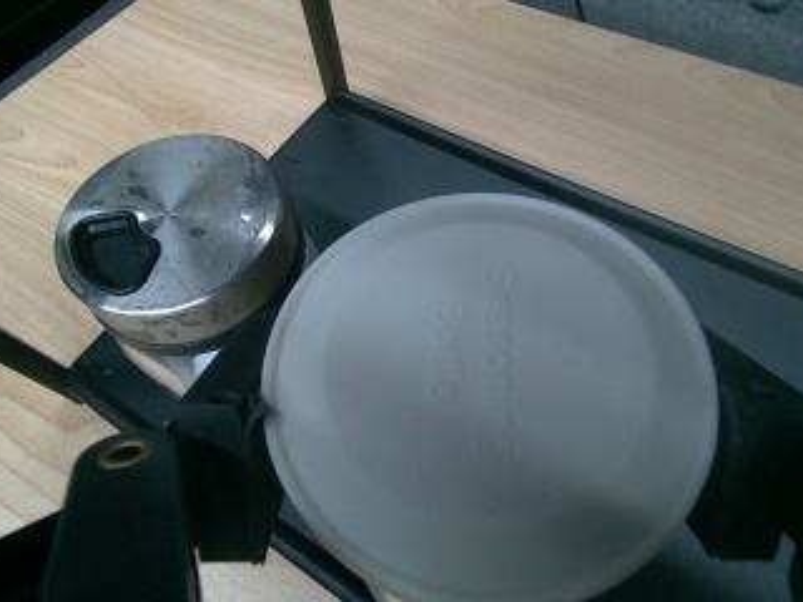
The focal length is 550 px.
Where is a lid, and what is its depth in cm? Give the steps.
Location: (176, 229)
Endpoints: (90, 309), (270, 165)
Size in the image = sqrt((270 - 90)**2 + (309 - 165)**2) = 231 px
True size ~ 5.1 cm
Depth = focal length * true size / size in the image = 550 * 5.1 / 231 = 12.1 cm
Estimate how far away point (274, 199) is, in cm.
12.5
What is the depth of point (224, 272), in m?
0.117
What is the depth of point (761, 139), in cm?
28.4
